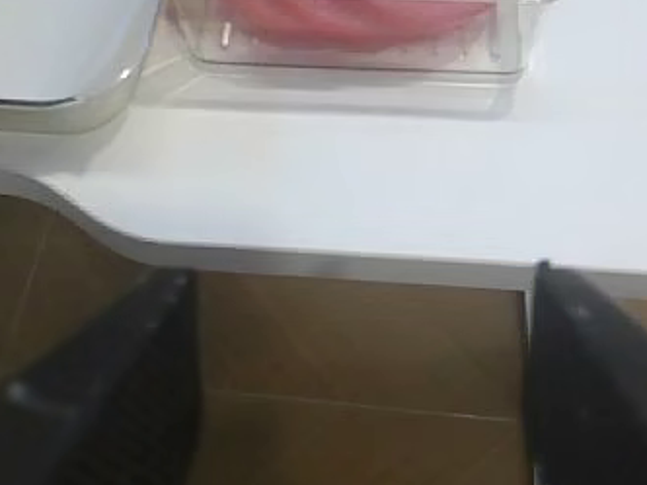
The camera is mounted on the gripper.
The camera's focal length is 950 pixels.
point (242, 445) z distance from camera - 108 centimetres
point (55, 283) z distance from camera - 118 centimetres
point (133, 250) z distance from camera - 31 centimetres
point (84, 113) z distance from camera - 31 centimetres
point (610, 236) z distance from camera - 30 centimetres
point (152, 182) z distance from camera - 32 centimetres
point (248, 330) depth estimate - 114 centimetres
